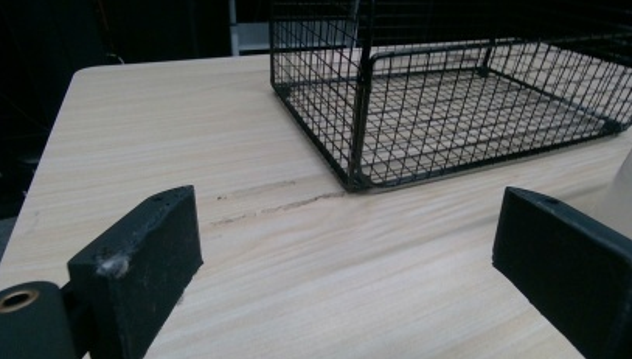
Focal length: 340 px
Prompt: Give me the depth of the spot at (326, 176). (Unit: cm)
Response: 25.6 cm

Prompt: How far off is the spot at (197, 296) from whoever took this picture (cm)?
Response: 16.6 cm

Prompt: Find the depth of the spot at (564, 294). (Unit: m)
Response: 0.074 m

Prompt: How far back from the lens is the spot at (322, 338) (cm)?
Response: 15.2 cm

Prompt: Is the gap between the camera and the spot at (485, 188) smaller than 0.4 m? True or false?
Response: True

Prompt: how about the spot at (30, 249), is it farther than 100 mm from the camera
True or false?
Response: True

